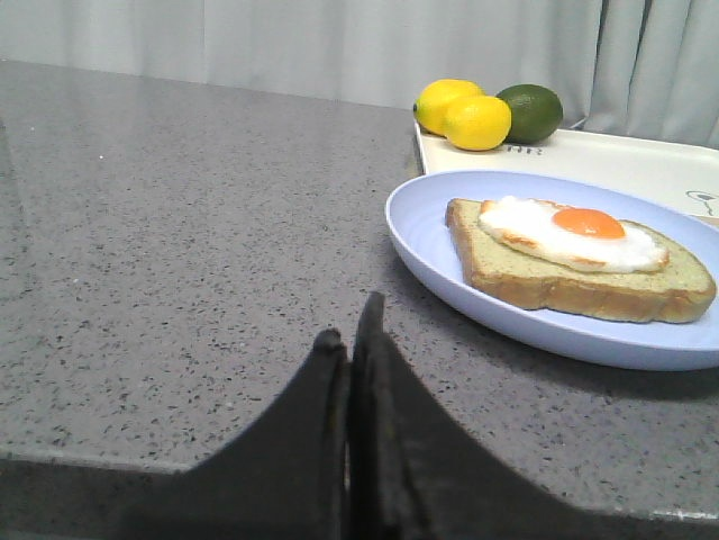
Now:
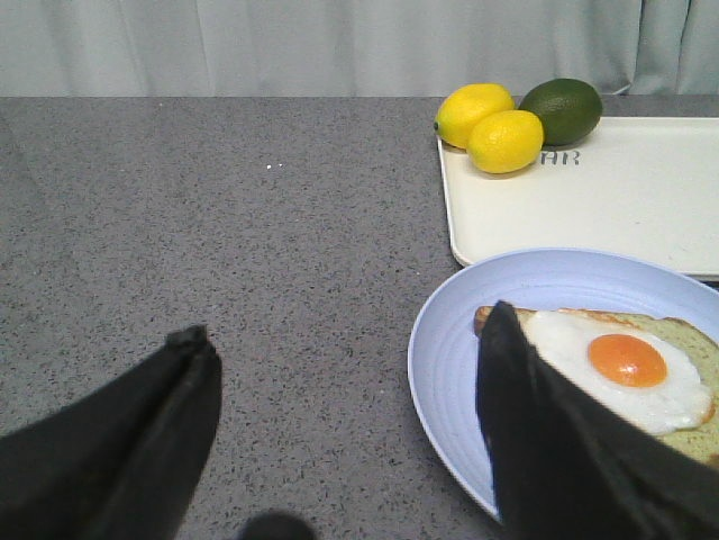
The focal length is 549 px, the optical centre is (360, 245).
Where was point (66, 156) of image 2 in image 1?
[55, 96]
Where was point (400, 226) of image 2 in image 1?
[377, 169]
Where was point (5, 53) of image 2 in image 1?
[10, 17]
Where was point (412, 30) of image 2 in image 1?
[397, 45]
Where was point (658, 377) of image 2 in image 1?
[619, 235]
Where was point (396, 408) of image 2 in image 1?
[368, 262]
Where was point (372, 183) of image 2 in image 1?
[352, 144]
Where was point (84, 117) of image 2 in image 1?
[77, 79]
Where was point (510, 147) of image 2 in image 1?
[482, 121]
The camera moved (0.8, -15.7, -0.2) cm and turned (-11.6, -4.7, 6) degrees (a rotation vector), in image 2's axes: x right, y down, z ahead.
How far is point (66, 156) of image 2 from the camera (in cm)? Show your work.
In image 1: (55, 96)
Lens distortion: small
With the camera's turn undone = (55, 96) rotated by (11.6, 4.7, -6) degrees = (72, 10)
Shift in y = 10 - 156 = -146 px
Pixels from centre = 10 - 245 = -235 px
Depth = (focal length * move down - pixels from centre * move ahead) / shift = (549 * (-15.7) - (-235) * (-0.2)) / (-146) = (-8619.3 - 47) / (-146) = -8666.3 / (-146) = 59.4 cm
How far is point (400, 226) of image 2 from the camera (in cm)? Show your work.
In image 1: (377, 169)
Lens distortion: small
With the camera's turn undone = (377, 169) rotated by (11.6, 4.7, -6) degrees = (410, 46)
Shift in y = 46 - 226 = -180 px
Pixels from centre = 46 - 245 = -199 px
Depth = (focal length * move down - pixels from centre * move ahead) / shift = (549 * (-15.7) - (-199) * (-0.2)) / (-180) = (-8619.3 - 39.8) / (-180) = -8659.1 / (-180) = 48.1 cm
